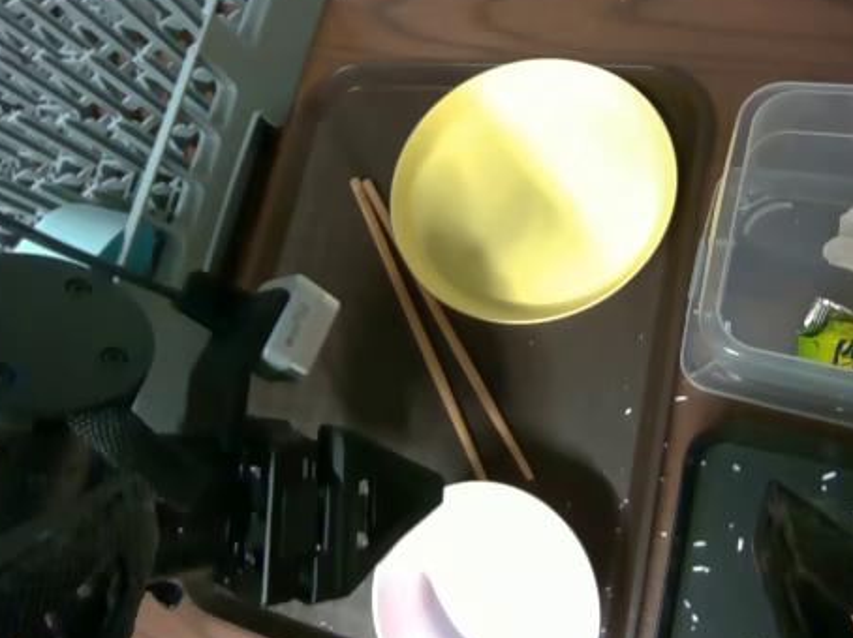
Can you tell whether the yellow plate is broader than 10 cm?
Yes.

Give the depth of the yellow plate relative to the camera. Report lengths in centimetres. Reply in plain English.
From the lens, the yellow plate is about 41.1 cm away.

